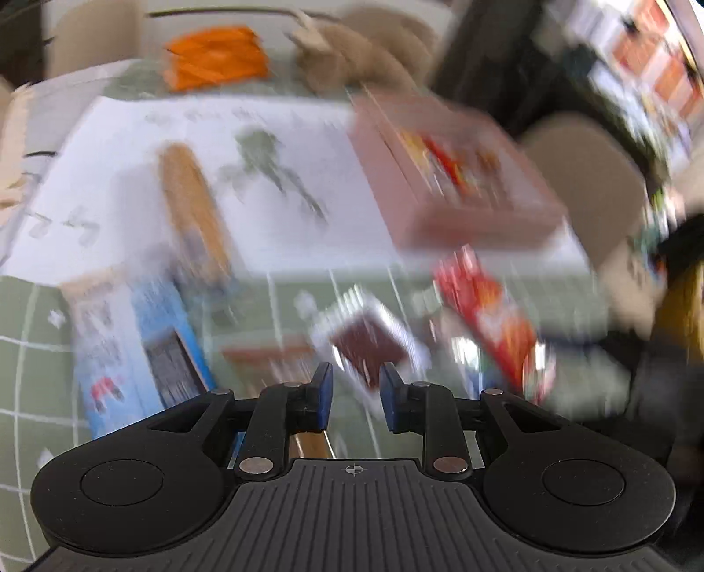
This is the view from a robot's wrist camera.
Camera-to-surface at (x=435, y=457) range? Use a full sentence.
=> The camera sees the surface at (x=435, y=457) at a depth of 6.3cm.
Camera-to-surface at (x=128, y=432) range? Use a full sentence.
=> The camera sees the surface at (x=128, y=432) at a depth of 6.1cm.
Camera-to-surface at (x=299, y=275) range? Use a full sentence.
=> The camera sees the surface at (x=299, y=275) at a depth of 23.6cm.
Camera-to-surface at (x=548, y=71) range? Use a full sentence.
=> The camera sees the surface at (x=548, y=71) at a depth of 153.9cm.
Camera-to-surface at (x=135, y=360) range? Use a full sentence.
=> The camera sees the surface at (x=135, y=360) at a depth of 15.5cm.
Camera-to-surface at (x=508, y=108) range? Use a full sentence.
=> The camera sees the surface at (x=508, y=108) at a depth of 182.5cm.
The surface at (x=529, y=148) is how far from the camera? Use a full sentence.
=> Seen from the camera, the surface at (x=529, y=148) lies at a depth of 76.0cm.
